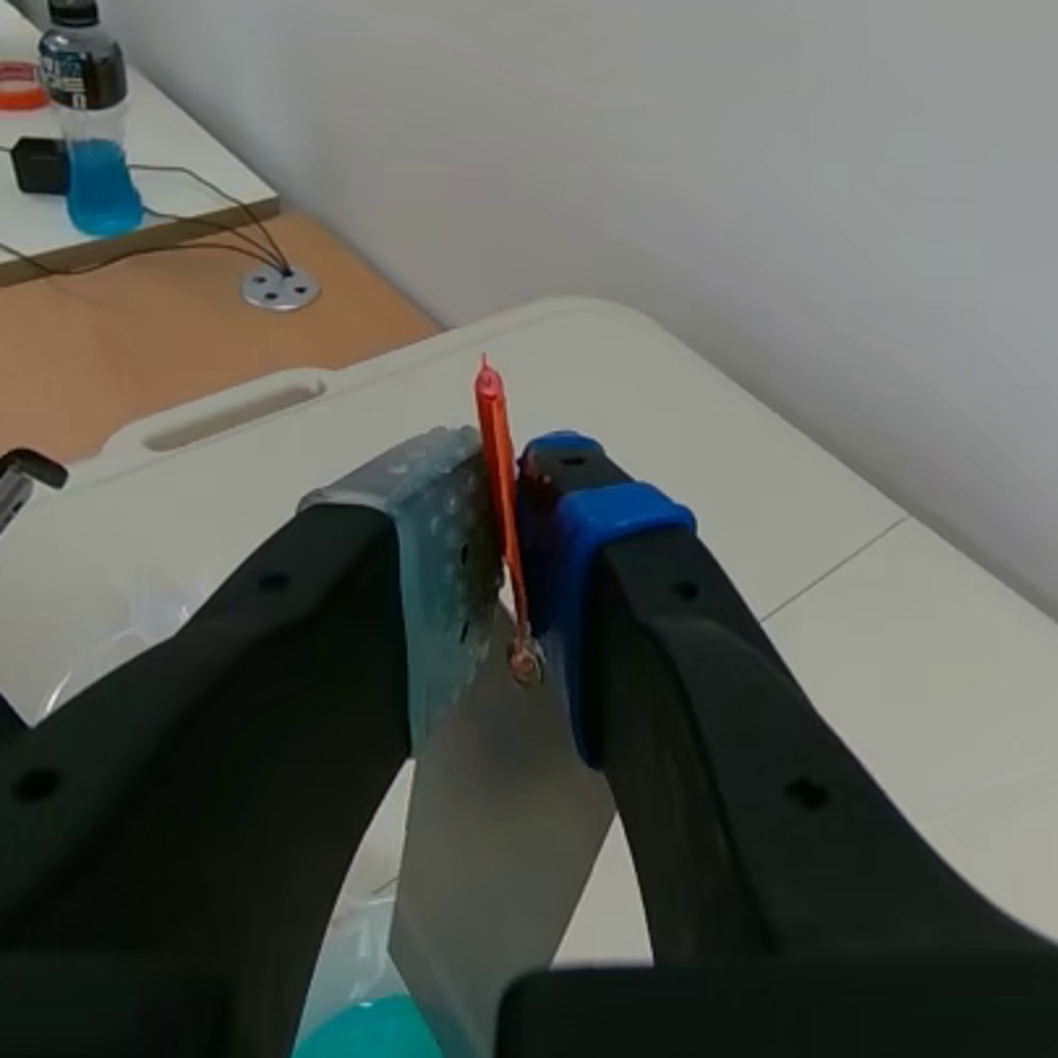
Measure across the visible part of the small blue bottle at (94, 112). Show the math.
True size ≈ 6.2 cm
Edges: (59, 119), (125, 106)
Size in the image = √((125 − 59)² + (119 − 106)²) = 67 px
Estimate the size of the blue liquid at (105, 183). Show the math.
True size ≈ 9.1 cm
Edges: (105, 139), (105, 233)
Size in the image = 233 − 139 = 94 px
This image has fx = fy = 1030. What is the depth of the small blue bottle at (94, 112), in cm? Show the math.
Distance = focal length × true size / size in the image = 1030 × 6.2 / 67 = 95.3 cm
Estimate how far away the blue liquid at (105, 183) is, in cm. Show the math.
Distance = focal length × true size / size in the image = 1030 × 9.1 / 94 = 99.7 cm
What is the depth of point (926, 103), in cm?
57.3
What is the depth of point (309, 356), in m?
0.949
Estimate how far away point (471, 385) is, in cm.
61.3
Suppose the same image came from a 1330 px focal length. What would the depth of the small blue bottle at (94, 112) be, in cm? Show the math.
Distance = focal length × true size / size in the image = 1330 × 6.2 / 67 = 123.1 cm
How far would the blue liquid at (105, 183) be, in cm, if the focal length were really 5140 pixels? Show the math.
Distance = focal length × true size / size in the image = 5140 × 9.1 / 94 = 497.6 cm
